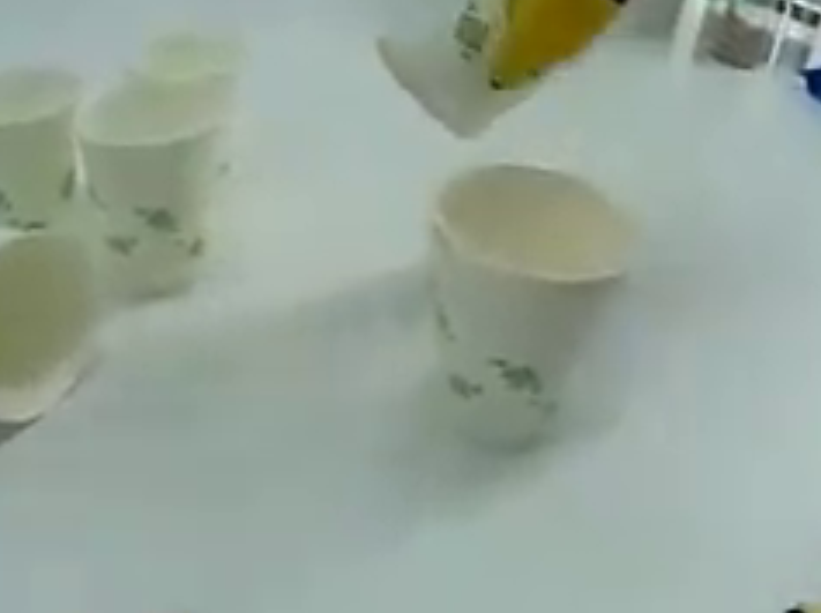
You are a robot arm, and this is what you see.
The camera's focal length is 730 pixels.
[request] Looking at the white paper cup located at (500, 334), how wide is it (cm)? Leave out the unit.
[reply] 5.7
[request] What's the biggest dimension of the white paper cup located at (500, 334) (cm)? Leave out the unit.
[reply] 10.6
